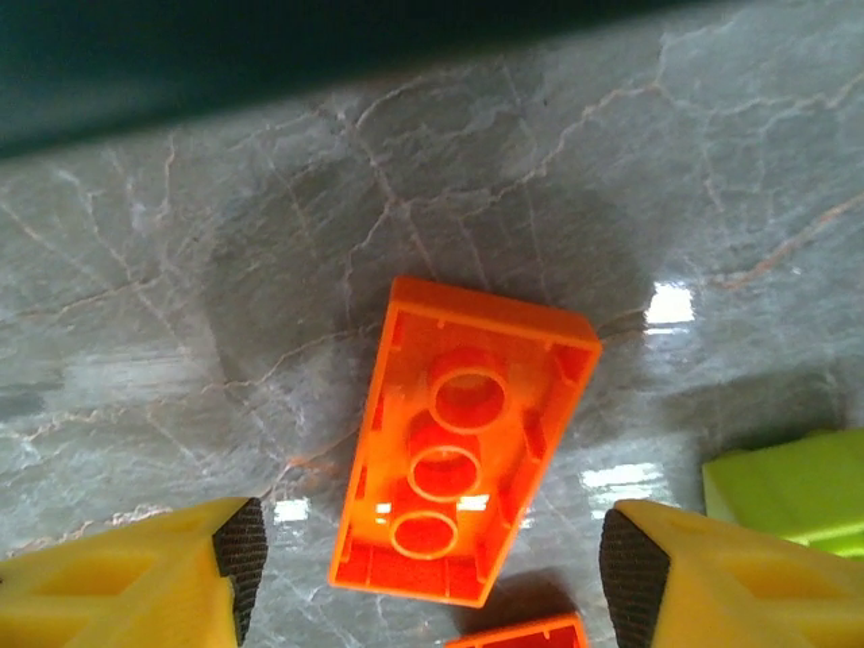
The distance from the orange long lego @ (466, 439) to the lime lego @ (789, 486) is 2.2 inches.
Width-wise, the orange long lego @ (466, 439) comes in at 1.3 inches.
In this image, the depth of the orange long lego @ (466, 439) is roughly 3.5 inches.
